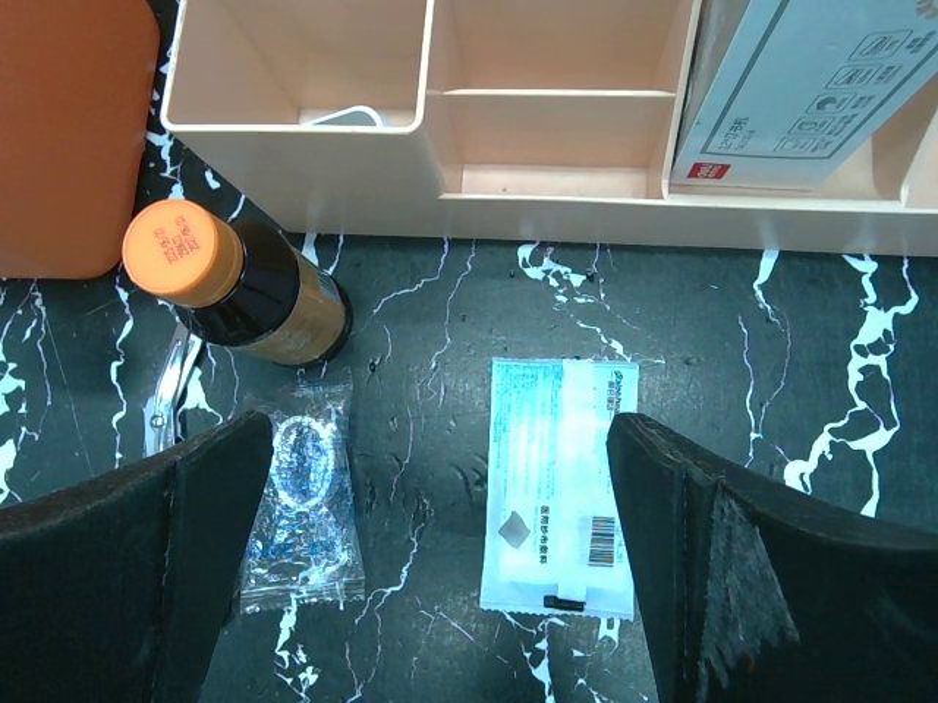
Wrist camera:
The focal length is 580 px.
Range to the white carton near x=799, y=79?
A: 0.150 m
B: 0.094 m
C: 0.237 m
D: 0.059 m
A

Range to the brown bottle near x=242, y=289?
A: 0.177 m
B: 0.319 m
A

How far should the jaws open to grab the brown bottle near x=242, y=289?
A: 0.020 m
B: 0.089 m
C: 0.042 m
C

